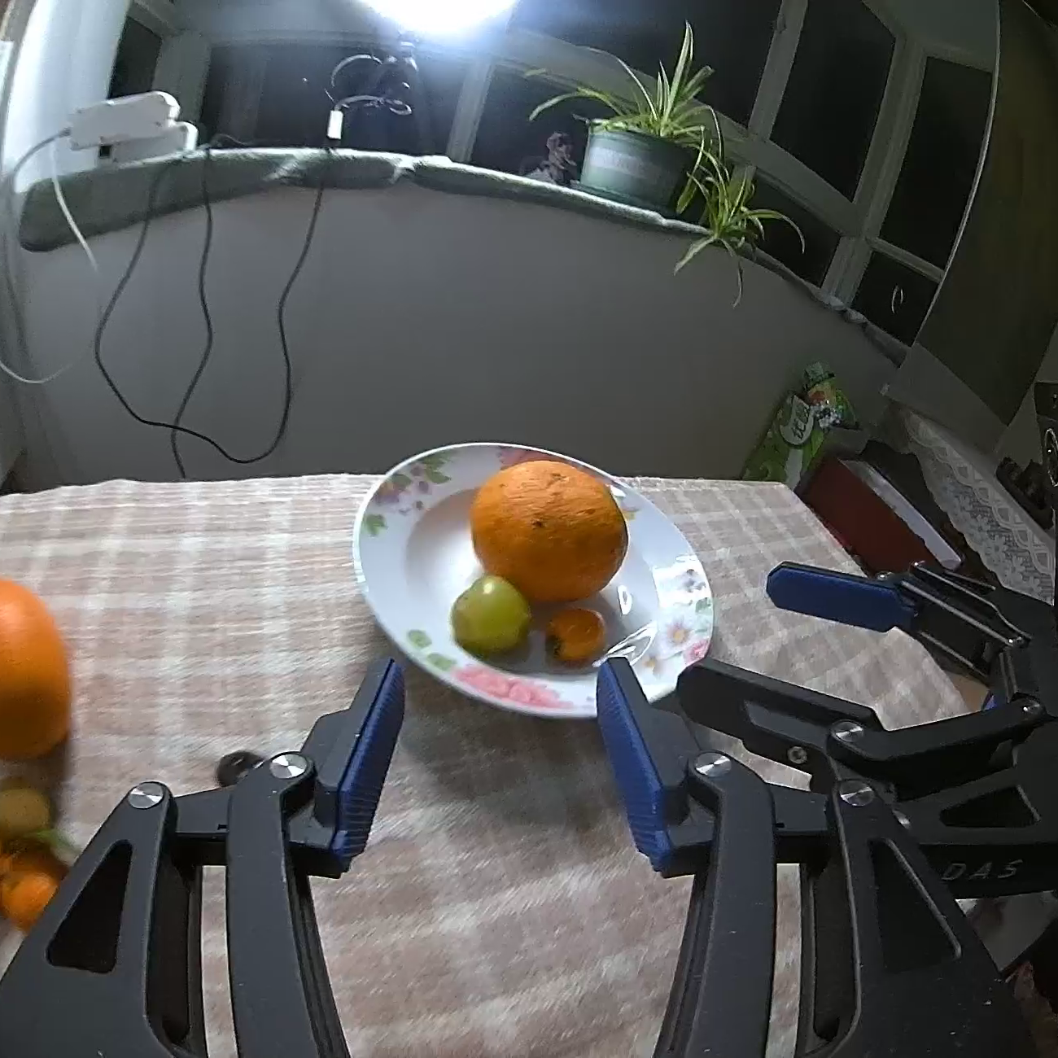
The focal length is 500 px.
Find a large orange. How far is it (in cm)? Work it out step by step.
Position in the image: (548, 526)
Edge pixels: (473, 541), (624, 522)
Apparent size = sqrt((624 - 473)^2 + (541 - 522)^2) = 152 px
True size ≈ 6.8 cm
Distance from the camera = focal length * true size / apparent size = 500 * 6.8 / 152 = 22.4 cm
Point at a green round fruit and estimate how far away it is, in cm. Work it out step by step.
Position in the image: (490, 615)
Edge pixels: (465, 591), (515, 646)
Apparent size = sqrt((515 - 465)^2 + (646 - 591)^2) = 74 px
True size ≈ 3.1 cm
Distance from the camera = focal length * true size / apparent size = 500 * 3.1 / 74 = 20.9 cm
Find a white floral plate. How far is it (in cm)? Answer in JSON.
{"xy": [413, 553], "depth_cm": 23.9}
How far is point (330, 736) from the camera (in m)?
0.091
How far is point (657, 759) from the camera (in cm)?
7.9
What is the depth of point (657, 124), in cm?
45.4
